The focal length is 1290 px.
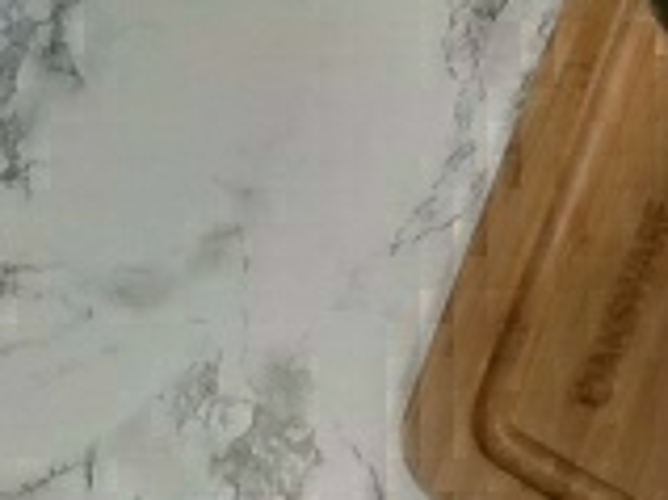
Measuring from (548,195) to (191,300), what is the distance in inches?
4.04

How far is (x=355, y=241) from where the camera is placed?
1.096 ft

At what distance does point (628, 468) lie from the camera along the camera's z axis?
0.885 ft

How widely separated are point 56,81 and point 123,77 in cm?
2.1

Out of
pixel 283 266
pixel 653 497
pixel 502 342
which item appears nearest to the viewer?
pixel 653 497

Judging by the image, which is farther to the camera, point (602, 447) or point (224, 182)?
point (224, 182)

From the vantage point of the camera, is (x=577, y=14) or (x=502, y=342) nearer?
(x=502, y=342)

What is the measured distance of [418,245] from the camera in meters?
0.326

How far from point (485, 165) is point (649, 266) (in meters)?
0.060

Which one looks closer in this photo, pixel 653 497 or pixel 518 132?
pixel 653 497

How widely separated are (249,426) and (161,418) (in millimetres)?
25

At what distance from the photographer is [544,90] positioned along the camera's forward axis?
30.6 centimetres

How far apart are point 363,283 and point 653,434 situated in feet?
0.296

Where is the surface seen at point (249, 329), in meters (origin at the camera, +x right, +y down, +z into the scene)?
(-0.021, 0.020, 0.338)

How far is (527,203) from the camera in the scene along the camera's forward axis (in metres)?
0.297

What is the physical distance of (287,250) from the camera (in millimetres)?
341

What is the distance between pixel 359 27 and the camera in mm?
353

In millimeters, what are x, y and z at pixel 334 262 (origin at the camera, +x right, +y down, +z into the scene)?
(0, 3, 334)

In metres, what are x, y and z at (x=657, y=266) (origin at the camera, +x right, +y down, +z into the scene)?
(0.071, 0.003, 0.281)

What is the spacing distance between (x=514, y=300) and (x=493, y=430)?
0.099 ft

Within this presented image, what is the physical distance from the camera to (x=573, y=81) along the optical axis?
0.304 metres

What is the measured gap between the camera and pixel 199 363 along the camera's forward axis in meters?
0.341

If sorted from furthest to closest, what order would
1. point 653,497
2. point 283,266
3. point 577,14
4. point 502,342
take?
point 283,266 > point 577,14 > point 502,342 > point 653,497
